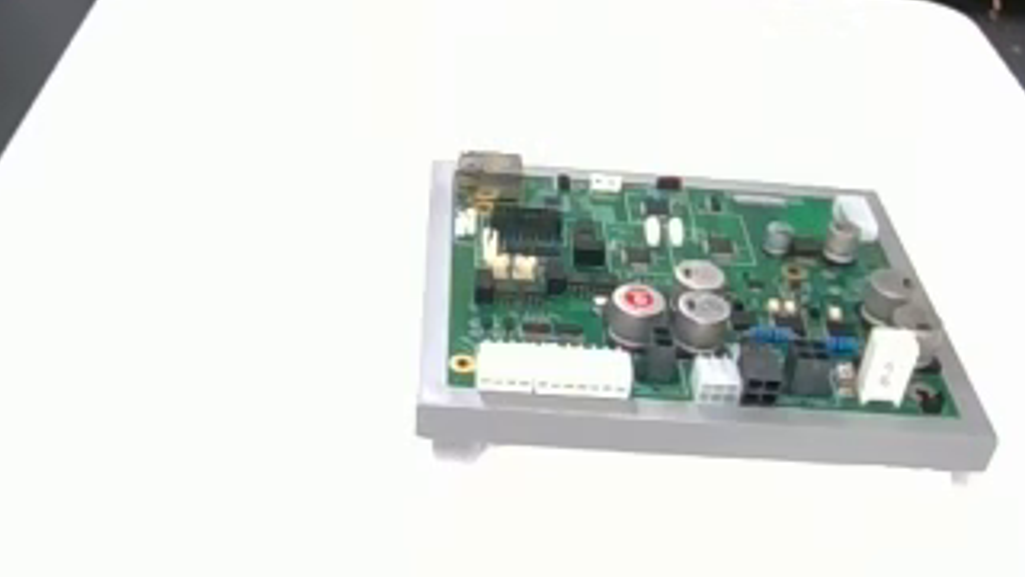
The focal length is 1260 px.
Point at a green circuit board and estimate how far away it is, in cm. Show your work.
Location: (568, 261)
Edges: (453, 270), (926, 299)
Size in pixels = sqrt((926 - 453)^2 + (299 - 270)^2) = 474 px
Real size: about 17.9 cm
Depth = focal length * real size / size in pixels = 1260 * 17.9 / 474 = 47.6 cm
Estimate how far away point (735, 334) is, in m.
0.457
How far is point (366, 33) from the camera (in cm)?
99.0
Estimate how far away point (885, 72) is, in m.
1.030
